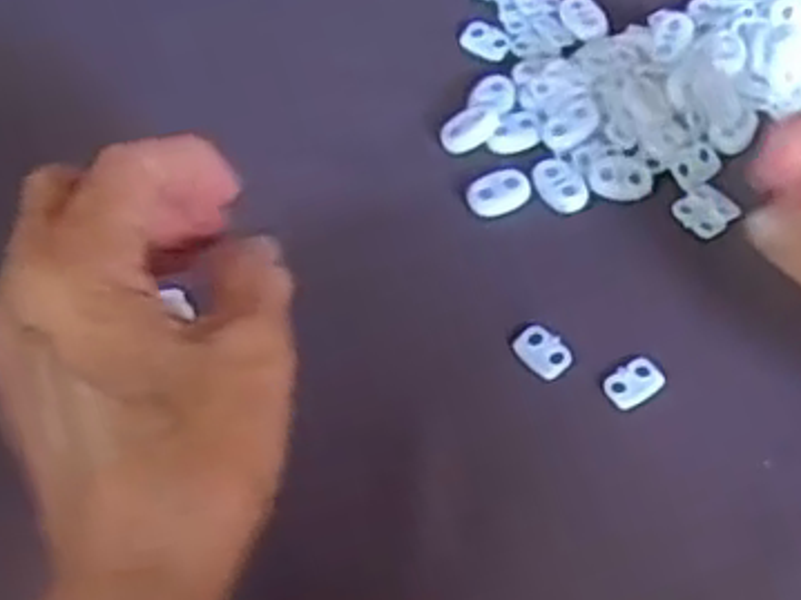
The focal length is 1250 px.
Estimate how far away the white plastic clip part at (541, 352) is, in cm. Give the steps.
Edges: (520, 329), (563, 374)
Actual span ≈ 2.0 cm
Span in pixels = sqrt((563 - 520)^2 + (374 - 329)^2) = 62 px
Distance from the camera = focal length * actual span / span in pixels = 1250 * 2.0 / 62 = 40.3 cm
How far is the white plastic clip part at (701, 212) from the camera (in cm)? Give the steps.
Edges: (686, 191), (725, 230)
Actual span ≈ 1.9 cm
Span in pixels = sqrt((725 - 686)^2 + (230 - 191)^2) = 55 px
Distance from the camera = focal length * actual span / span in pixels = 1250 * 1.9 / 55 = 43.2 cm
